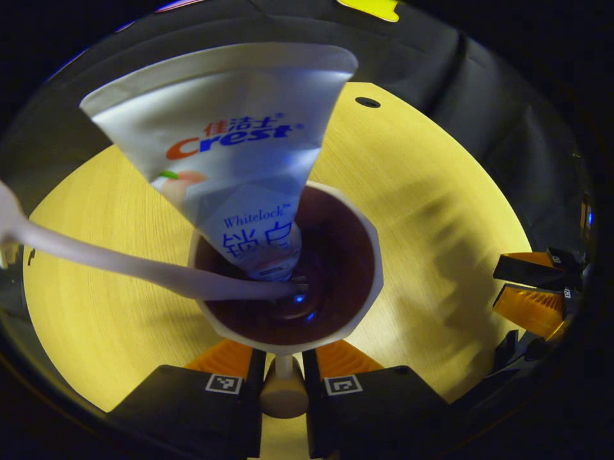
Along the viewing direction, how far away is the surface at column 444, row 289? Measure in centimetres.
About 18.3 centimeters
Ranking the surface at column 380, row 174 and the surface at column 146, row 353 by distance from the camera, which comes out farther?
The surface at column 380, row 174
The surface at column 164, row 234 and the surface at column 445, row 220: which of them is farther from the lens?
The surface at column 445, row 220
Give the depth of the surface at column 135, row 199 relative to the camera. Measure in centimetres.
About 19.4 centimeters
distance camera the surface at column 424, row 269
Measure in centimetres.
About 19.1 centimeters
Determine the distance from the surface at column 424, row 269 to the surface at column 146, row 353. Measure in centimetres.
About 31.3 centimeters
